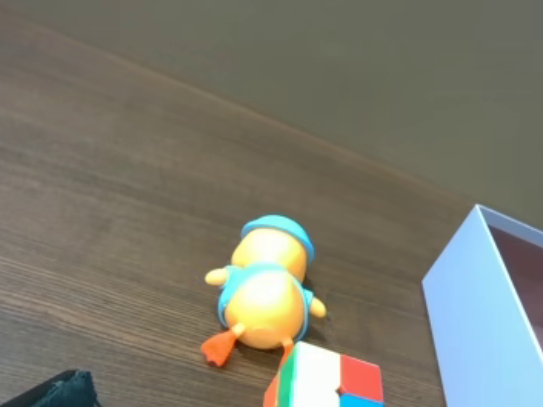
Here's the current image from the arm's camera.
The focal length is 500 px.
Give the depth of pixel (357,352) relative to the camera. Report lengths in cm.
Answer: roughly 34 centimeters
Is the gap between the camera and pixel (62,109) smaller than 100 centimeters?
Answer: yep
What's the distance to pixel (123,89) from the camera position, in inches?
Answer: roughly 21 inches
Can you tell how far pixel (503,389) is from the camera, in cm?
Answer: roughly 26 centimeters
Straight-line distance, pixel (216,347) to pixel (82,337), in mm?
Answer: roughly 71 millimeters
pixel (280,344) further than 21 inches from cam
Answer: nope
